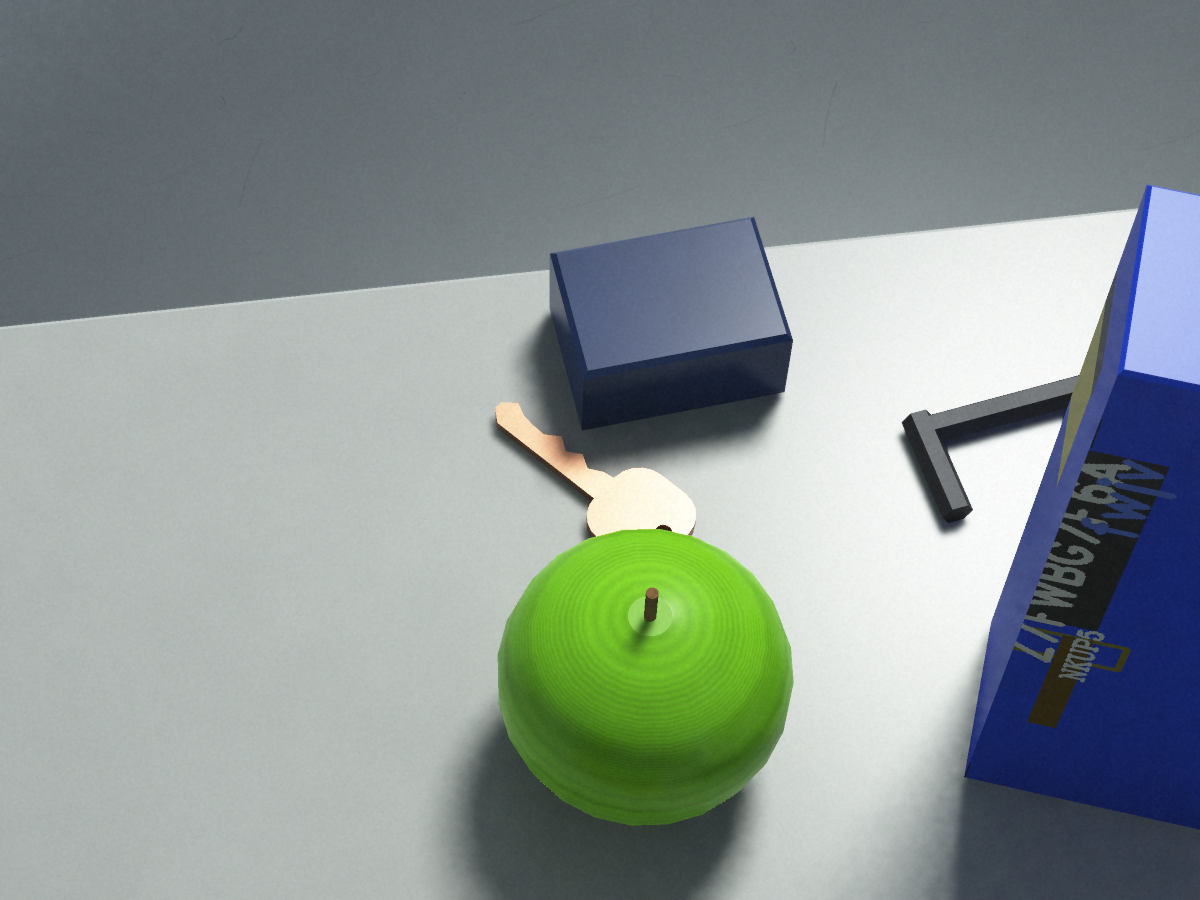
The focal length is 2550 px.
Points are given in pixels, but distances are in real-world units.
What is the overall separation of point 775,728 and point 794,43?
1.049 metres

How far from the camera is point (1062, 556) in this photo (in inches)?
17.95

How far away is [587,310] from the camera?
0.574 m

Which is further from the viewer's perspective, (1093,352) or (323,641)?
(323,641)

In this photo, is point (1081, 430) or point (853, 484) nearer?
point (1081, 430)

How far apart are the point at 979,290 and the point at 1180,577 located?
16.9cm

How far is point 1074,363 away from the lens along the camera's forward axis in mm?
600

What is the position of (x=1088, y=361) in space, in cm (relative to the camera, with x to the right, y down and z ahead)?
(8.8, -1.6, 46.0)

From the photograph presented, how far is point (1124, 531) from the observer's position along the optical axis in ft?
1.455

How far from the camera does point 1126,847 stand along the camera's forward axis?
540 mm

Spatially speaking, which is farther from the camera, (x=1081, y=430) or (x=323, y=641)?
(x=323, y=641)

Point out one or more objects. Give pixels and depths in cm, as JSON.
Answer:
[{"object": "hex key", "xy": [970, 421], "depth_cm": 58.5}, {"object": "block", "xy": [669, 323], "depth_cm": 57.3}]

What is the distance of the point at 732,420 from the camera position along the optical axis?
590 mm

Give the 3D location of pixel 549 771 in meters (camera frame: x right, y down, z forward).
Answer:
(-0.010, 0.065, 0.511)

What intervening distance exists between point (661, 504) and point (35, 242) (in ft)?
3.054

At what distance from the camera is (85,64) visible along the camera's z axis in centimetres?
149.8

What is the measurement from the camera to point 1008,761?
1.754ft

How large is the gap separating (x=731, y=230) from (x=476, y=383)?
0.227ft
